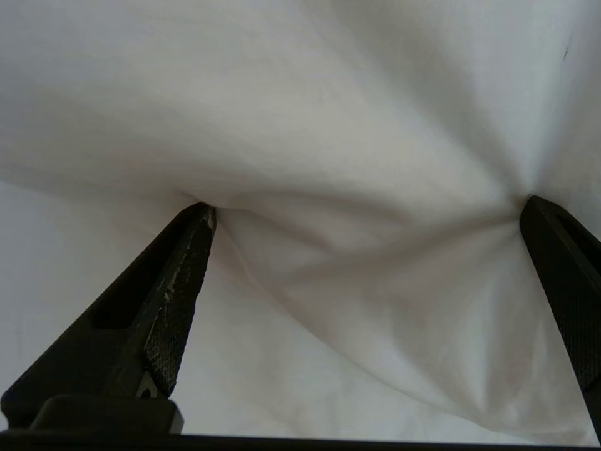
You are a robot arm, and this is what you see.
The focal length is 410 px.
The real-world distance between the point at x=597, y=319 and the point at x=319, y=247 is approximately 7.8 cm.
In the real scene, the point at x=91, y=240 and the point at x=380, y=310 are separated by 10.6 cm, point to point.
As the crow flies, the point at x=426, y=396 to the point at x=364, y=255 is 6.5 cm.
In camera coordinates, the point at x=364, y=255 has a depth of 13.2 cm.
Measured from the camera, the point at x=380, y=310 is 14.2 cm away.
The distance between the camera and the point at x=448, y=260 comes out to 13.3 cm.
Comparing how far the point at x=597, y=319 and the point at x=319, y=247 are from the camera, the nearer is the point at x=597, y=319.
